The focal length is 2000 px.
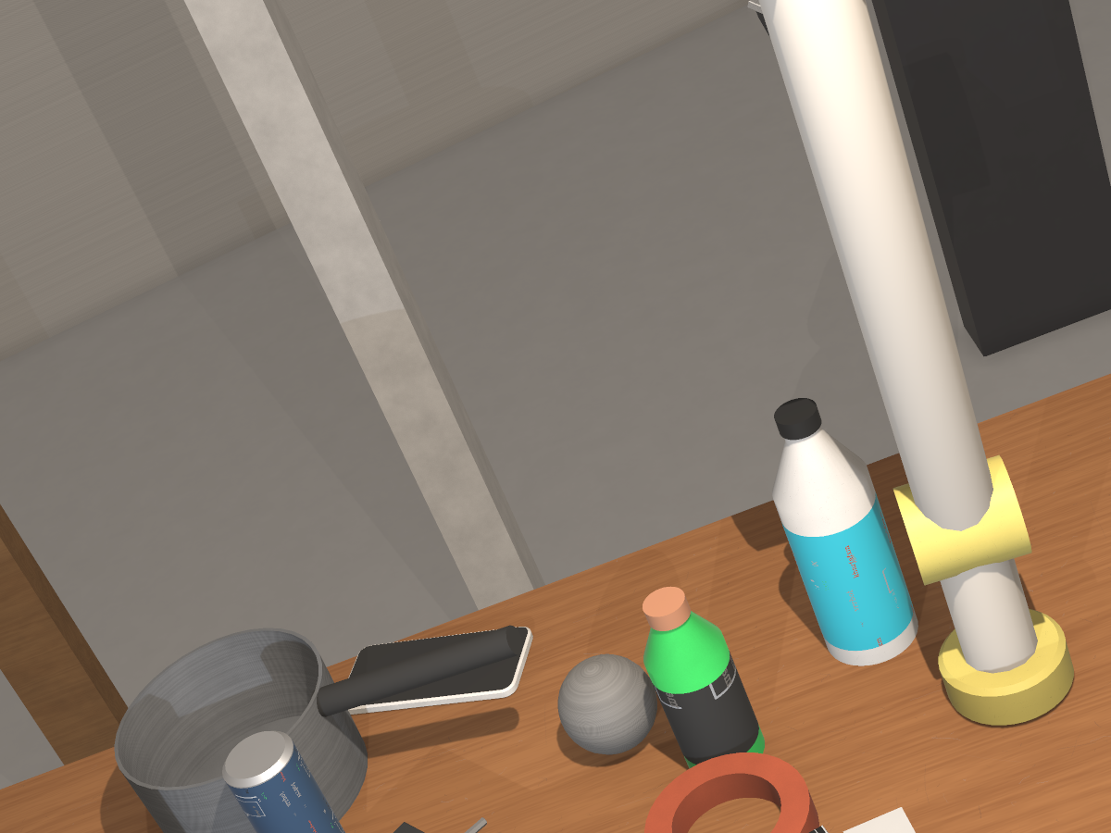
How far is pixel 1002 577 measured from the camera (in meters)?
1.301

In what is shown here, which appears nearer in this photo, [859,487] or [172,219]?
[859,487]

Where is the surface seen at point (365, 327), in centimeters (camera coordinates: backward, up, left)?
(-258.8, 11.5, 24.6)

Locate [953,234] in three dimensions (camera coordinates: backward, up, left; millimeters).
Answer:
(-3194, 290, -634)

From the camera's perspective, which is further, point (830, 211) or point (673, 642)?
point (673, 642)

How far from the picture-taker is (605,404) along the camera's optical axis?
360.9 centimetres

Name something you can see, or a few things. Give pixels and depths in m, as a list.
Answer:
- bottle [697, 681]: 1.348 m
- pot [261, 697]: 1.610 m

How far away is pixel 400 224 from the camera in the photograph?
4.511 m

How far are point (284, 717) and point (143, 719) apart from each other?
12.0cm

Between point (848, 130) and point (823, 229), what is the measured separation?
2847mm

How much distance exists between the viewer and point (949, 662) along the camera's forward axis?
1365mm

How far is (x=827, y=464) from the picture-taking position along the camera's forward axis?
136.3 centimetres

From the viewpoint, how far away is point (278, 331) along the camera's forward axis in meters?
4.289

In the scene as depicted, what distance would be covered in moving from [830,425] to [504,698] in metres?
1.845

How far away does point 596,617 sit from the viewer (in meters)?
1.594

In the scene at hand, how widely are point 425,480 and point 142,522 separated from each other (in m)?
1.280

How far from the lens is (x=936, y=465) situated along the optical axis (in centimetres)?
122.3

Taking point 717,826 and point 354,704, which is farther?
point 354,704
